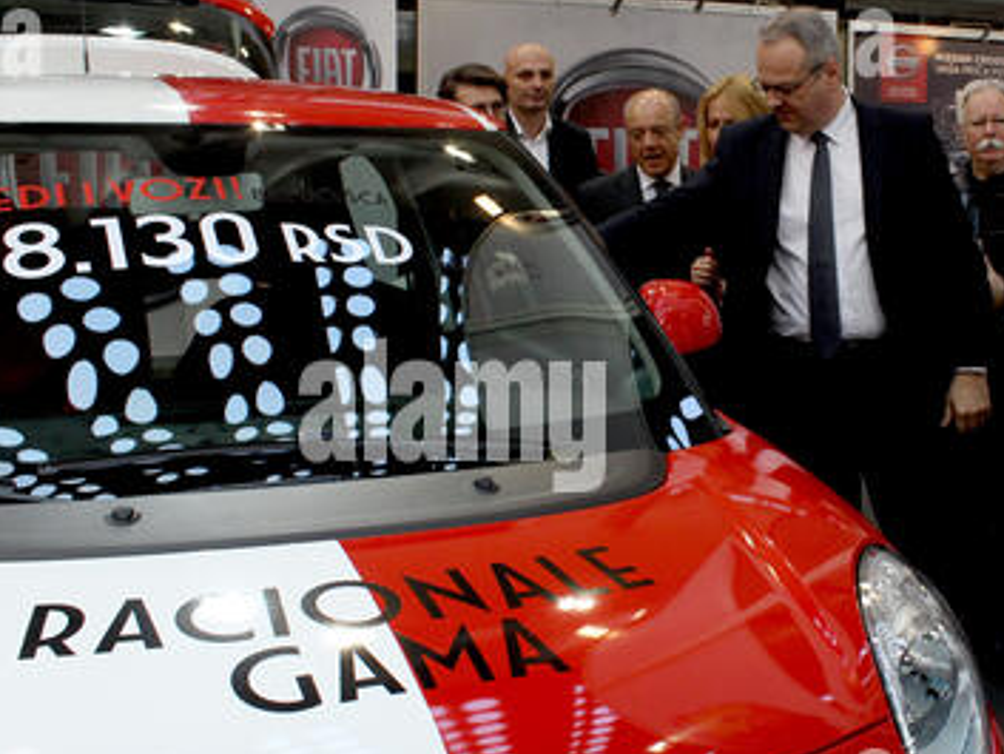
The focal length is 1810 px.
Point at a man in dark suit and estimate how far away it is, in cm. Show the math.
Pixel: (840, 283)
Endpoints: (760, 32), (931, 573)
Apparent size = sqrt((931 - 760)^2 + (573 - 32)^2) = 567 px
Real size: about 122.7 cm
Distance from the camera = focal length * real size / apparent size = 1810 * 122.7 / 567 = 391.7 cm
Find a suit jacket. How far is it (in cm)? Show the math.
Pixel: (891, 231)
Endpoints: (618, 214), (985, 280)
Apparent size = sqrt((985 - 618)^2 + (280 - 214)^2) = 373 px
Real size: about 79.7 cm
Distance from the camera = focal length * real size / apparent size = 1810 * 79.7 / 373 = 386.7 cm
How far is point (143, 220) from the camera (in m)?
2.894
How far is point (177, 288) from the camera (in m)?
2.834
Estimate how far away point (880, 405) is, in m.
3.961
